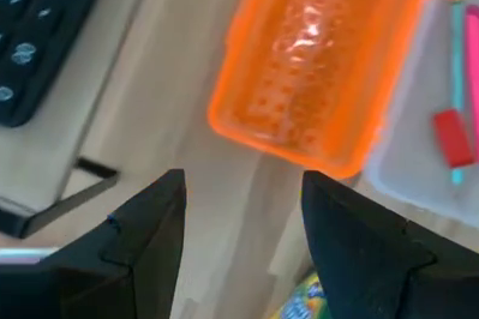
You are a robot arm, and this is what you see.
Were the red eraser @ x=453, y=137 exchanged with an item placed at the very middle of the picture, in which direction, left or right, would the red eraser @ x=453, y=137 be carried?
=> left
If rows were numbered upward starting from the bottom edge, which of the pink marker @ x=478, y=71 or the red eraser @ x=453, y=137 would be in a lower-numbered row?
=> the red eraser
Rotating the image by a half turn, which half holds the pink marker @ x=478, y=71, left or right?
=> left
